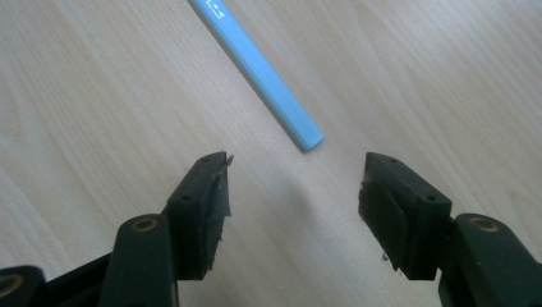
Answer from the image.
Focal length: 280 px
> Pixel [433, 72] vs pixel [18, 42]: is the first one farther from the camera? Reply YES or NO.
YES.
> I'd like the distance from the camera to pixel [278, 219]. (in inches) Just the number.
5.4
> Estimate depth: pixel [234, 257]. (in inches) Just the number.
5.2
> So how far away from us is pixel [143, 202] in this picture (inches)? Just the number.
5.2
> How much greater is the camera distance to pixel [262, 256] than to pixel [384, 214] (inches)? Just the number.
2.0
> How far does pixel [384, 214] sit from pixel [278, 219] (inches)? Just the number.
2.5
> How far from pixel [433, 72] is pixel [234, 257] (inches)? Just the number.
6.3
